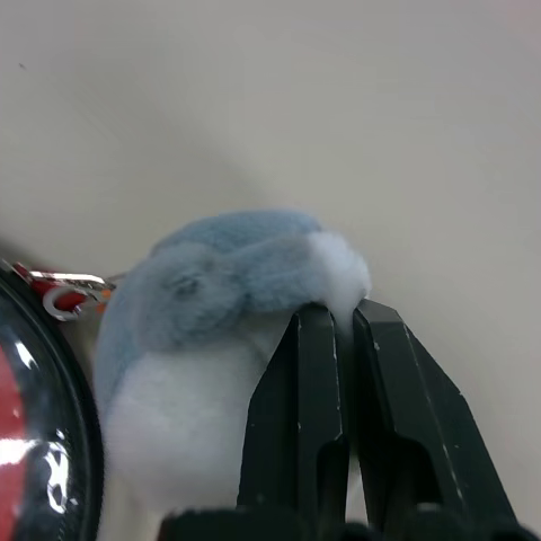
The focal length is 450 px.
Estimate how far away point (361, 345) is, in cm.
7.7
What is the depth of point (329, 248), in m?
0.090
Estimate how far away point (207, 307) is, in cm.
8.6
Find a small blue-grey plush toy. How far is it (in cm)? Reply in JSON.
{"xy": [196, 318], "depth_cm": 8.6}
